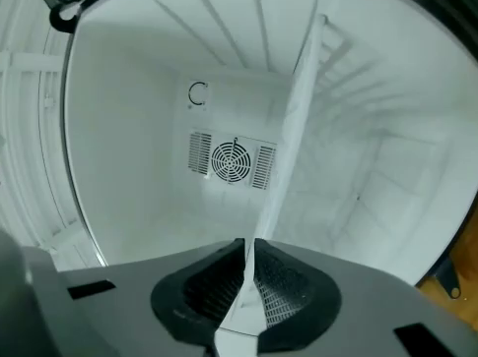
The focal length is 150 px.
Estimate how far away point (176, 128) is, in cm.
29.3
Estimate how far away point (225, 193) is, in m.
0.320
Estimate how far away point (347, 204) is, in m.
0.254
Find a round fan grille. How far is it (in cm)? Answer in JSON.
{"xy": [230, 158], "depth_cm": 29.1}
